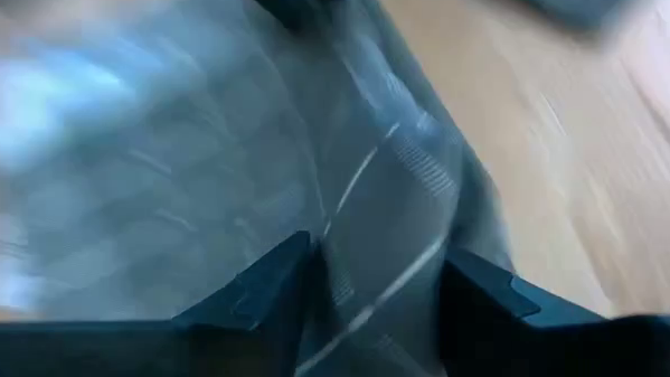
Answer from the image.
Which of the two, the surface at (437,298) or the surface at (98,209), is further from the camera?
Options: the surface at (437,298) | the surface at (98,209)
the surface at (98,209)
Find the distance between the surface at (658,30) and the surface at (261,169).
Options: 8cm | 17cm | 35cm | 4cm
17cm
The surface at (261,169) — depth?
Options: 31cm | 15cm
15cm
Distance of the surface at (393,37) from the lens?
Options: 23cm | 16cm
16cm
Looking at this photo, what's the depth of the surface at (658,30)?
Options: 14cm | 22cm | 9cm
14cm
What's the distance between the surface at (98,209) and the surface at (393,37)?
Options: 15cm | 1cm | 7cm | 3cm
15cm
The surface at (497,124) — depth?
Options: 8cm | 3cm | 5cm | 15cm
15cm
